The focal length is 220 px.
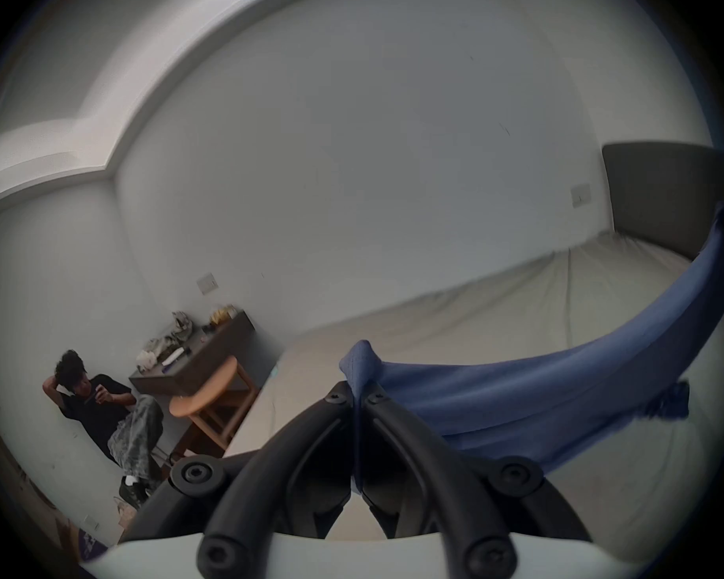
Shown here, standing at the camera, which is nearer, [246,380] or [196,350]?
[196,350]

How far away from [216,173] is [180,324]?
0.98 meters

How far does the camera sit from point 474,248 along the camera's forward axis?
91.6cm

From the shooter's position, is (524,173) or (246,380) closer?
(524,173)

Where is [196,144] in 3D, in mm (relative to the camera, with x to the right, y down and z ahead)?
(-918, -808, 838)

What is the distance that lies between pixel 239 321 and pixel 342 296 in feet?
2.07

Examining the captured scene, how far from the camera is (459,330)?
2.382ft

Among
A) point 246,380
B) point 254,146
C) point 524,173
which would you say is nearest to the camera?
point 524,173

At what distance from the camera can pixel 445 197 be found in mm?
847

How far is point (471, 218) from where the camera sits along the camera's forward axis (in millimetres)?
865

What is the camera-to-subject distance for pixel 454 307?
2.819 ft

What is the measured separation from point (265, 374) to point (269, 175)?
1.29 meters

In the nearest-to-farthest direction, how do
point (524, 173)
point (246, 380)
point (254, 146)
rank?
point (524, 173) < point (254, 146) < point (246, 380)

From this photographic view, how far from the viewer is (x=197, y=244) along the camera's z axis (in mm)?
1081

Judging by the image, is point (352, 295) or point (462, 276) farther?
point (352, 295)

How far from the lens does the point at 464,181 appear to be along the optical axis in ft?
2.65

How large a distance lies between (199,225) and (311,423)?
1.39 m

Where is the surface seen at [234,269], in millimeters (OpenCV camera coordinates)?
(-709, -110, 1114)

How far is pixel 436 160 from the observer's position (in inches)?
31.13

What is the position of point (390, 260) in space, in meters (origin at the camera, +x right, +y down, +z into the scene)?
(0.126, -0.129, 0.990)

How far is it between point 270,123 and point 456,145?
83.3cm

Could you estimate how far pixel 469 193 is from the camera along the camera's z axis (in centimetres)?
82.4

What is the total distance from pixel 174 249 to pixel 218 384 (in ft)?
3.16
